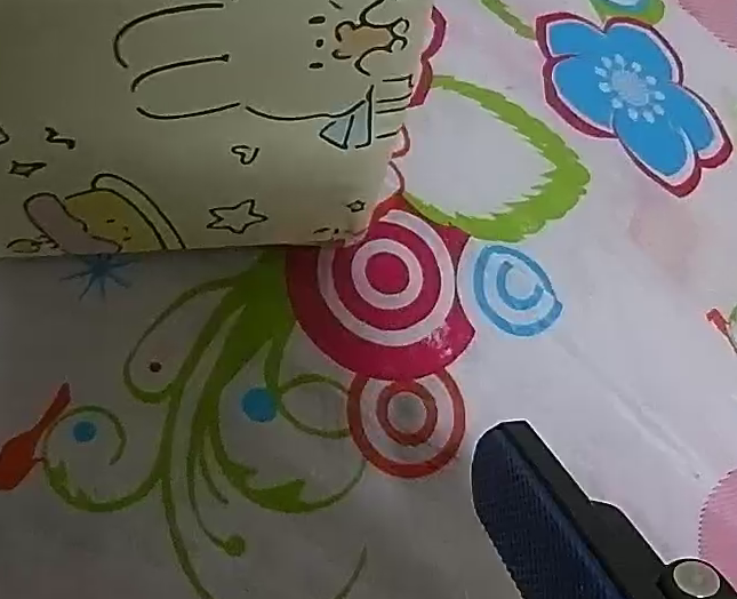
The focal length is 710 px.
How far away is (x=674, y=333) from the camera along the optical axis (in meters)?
0.196

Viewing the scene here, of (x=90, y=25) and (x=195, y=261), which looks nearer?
(x=90, y=25)

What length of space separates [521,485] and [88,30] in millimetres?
98

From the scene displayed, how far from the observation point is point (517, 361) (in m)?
0.183

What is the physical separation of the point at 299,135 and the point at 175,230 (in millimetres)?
42

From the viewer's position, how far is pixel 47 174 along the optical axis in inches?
5.09

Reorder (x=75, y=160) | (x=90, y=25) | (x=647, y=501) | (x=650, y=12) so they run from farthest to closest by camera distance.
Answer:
(x=650, y=12), (x=647, y=501), (x=75, y=160), (x=90, y=25)

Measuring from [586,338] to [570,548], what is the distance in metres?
0.108

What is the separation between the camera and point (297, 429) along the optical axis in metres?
0.164

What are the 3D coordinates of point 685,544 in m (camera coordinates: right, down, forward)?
(0.089, 0.066, 0.169)

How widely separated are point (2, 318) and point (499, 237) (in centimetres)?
13.7

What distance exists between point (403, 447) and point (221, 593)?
0.178 ft

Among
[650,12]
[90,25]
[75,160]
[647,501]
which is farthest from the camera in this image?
[650,12]

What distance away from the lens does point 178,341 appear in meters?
0.167

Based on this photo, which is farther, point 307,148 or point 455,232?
point 455,232

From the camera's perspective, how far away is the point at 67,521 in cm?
14.3

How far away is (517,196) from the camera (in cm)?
20.6

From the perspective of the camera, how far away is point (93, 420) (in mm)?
154

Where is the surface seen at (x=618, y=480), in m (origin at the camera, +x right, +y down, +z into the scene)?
(0.068, 0.047, 0.173)

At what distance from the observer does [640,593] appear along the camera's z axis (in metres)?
0.076

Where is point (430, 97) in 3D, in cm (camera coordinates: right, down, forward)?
(2.1, -6.3, 21.8)

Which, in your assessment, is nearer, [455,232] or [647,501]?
[647,501]
